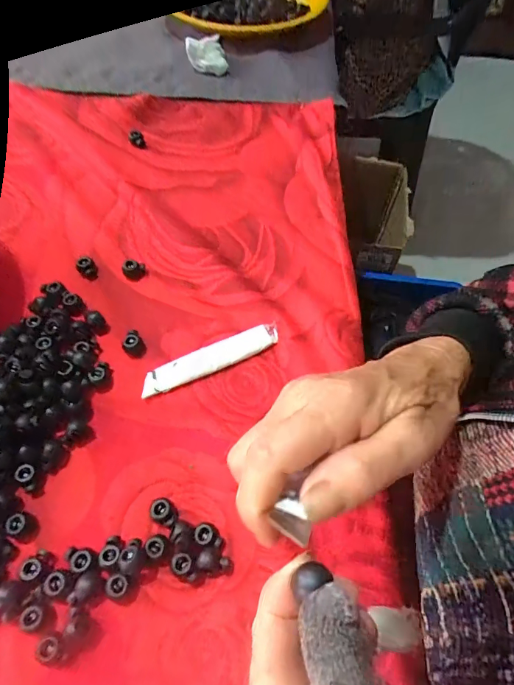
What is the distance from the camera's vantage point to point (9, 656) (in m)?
0.23

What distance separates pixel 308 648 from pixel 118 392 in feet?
0.71

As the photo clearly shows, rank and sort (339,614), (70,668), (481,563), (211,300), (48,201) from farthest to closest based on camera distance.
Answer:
(48,201), (211,300), (70,668), (481,563), (339,614)

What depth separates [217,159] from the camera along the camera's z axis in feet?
1.48

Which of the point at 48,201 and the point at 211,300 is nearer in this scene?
the point at 211,300

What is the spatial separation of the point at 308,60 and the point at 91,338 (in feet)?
1.40

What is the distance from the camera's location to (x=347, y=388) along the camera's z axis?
172 mm

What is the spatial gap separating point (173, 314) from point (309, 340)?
11.4 centimetres

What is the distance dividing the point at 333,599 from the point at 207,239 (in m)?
0.31

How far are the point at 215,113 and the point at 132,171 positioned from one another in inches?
5.49

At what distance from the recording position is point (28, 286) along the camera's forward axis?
348mm

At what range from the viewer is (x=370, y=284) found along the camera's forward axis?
2.274ft

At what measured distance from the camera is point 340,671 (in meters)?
0.14

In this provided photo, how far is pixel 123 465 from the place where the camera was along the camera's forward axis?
0.940 feet

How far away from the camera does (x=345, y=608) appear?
13.9cm

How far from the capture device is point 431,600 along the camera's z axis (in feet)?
0.77

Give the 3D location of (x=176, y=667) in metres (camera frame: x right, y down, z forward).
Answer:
(-0.046, 0.184, 0.232)

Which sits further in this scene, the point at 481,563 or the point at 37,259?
the point at 37,259

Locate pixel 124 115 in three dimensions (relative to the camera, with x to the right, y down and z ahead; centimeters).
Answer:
(-15.2, -26.1, 47.1)

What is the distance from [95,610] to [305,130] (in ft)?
1.58

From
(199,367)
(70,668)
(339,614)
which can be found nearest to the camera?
(339,614)

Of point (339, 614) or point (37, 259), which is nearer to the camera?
point (339, 614)

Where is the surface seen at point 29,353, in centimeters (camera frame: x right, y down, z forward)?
(-16.8, 0.8, 30.2)
